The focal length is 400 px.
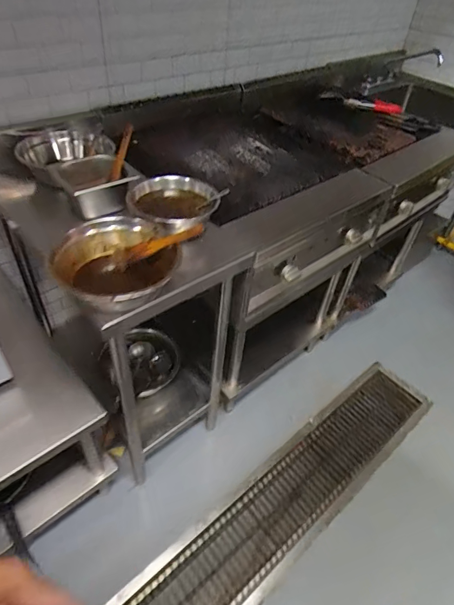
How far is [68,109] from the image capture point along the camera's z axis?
4.057ft

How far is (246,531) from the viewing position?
52.30 inches

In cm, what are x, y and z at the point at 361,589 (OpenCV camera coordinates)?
(38.1, 81.1, 112.9)

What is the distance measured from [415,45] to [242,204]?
6.312 ft

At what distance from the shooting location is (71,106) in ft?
3.864

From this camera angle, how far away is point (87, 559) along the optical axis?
1.363 meters

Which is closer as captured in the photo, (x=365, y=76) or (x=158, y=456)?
(x=158, y=456)

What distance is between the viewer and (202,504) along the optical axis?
144.5cm

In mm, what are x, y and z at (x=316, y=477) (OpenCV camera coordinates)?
(313, 609, 1389)

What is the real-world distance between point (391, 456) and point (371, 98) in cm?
180.3

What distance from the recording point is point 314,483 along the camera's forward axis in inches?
54.19

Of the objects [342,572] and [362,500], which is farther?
[362,500]

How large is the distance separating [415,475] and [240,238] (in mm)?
1060

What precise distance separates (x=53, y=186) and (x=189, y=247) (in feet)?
1.458

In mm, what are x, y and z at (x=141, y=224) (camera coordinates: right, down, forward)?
(-185, -170, 868)

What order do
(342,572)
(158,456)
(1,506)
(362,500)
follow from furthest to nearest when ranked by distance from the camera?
(158,456) → (362,500) → (342,572) → (1,506)

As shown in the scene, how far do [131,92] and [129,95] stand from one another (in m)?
0.024

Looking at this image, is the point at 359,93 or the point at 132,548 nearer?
the point at 132,548

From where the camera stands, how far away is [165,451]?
1.470 metres

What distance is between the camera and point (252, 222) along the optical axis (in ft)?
3.266

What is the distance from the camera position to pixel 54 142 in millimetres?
1110

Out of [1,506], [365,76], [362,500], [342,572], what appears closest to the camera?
[1,506]

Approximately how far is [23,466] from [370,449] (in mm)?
1157
